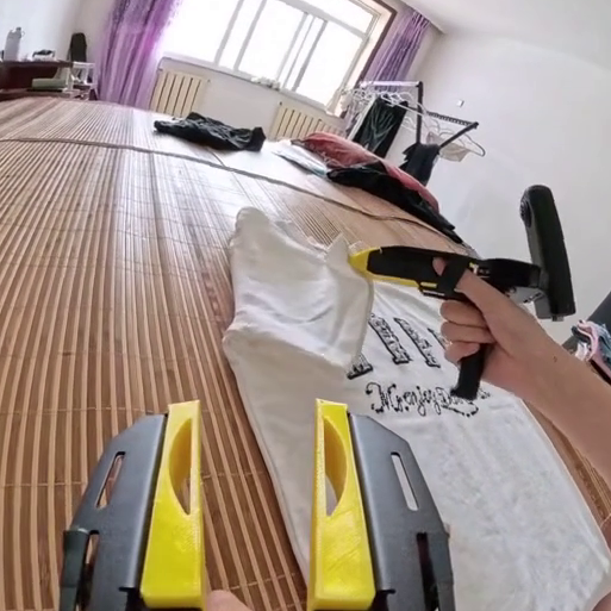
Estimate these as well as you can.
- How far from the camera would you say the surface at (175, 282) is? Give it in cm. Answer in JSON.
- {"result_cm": 62}
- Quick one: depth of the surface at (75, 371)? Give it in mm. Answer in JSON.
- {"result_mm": 371}
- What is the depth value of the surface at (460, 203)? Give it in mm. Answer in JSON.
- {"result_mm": 4954}
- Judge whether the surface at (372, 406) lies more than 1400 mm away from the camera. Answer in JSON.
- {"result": false}
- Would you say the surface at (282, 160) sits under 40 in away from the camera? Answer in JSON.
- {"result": false}
